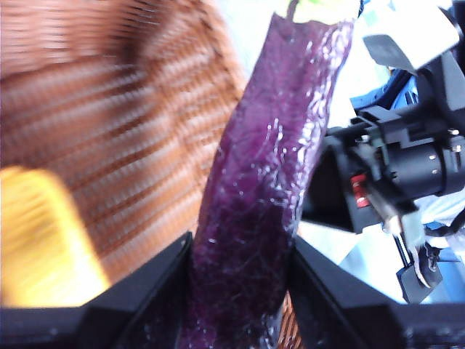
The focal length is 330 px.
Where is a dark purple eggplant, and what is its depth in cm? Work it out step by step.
Pixel: (265, 196)
Edges: (212, 168), (305, 191)
Apparent size = sqrt((305 - 212)**2 + (191 - 168)**2) = 96 px
Actual size ~ 2.9 cm
Depth = focal length * actual size / apparent size = 330 * 2.9 / 96 = 10.0 cm
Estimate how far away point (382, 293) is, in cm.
7.5
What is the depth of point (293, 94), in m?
0.098
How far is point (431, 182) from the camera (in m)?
0.224
